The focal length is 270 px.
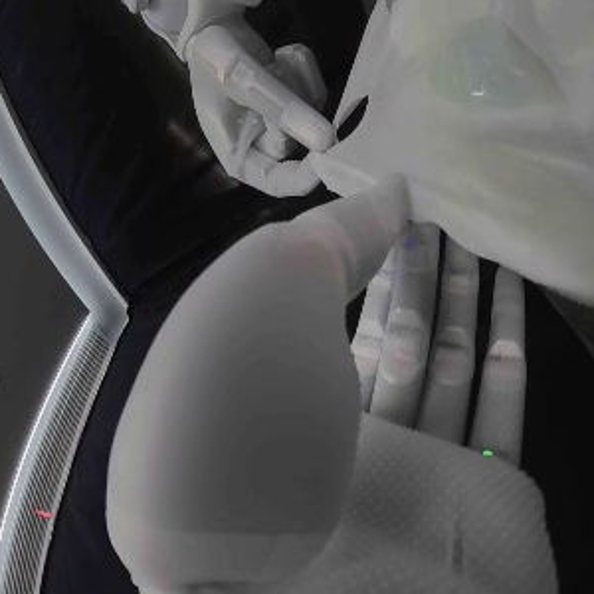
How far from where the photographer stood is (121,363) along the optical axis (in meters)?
1.197

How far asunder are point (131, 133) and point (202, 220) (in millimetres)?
467

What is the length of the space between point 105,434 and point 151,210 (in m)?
0.846

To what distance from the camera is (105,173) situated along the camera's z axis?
41.22 inches

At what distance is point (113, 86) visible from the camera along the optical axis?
846mm

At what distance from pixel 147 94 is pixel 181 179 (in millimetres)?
338

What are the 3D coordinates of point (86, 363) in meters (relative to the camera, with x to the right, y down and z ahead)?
(-1.090, 0.281, 1.140)

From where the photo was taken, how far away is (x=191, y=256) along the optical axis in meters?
1.318

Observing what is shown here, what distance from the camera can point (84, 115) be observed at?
886mm

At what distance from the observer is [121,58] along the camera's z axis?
792mm

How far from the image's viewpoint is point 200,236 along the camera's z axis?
4.184ft

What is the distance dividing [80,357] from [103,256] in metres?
0.464

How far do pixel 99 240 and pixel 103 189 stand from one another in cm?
26.7

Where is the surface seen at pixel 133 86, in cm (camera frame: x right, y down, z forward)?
(-68.3, -68.3, 86.1)

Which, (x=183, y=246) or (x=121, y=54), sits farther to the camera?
(x=183, y=246)

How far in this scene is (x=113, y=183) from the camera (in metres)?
1.077

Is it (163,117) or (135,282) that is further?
(135,282)

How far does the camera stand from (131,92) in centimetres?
87.3

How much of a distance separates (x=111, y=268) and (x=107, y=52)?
0.919 metres

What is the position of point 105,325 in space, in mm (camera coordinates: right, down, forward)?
(-1061, 135, 1285)
